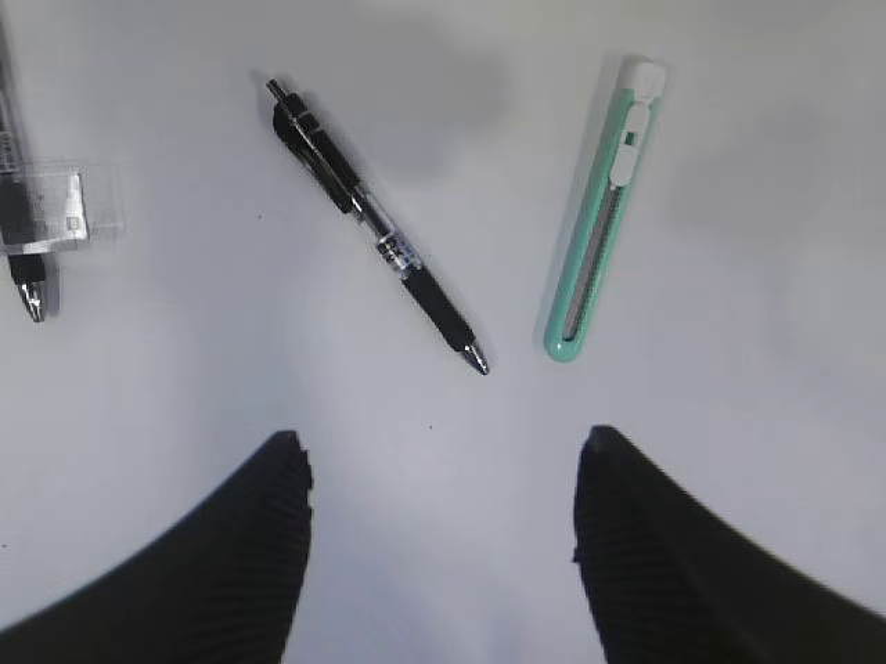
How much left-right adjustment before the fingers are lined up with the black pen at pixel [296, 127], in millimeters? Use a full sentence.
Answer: To line the gripper up with the black pen at pixel [296, 127], it needs to move 52 mm left.
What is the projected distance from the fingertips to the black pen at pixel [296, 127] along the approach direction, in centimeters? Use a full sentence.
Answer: Along the tool axis, the black pen at pixel [296, 127] sits beyond the tool tip by 17.3 cm.
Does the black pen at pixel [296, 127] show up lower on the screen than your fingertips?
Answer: No.
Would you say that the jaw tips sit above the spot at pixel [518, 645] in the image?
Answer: Yes.
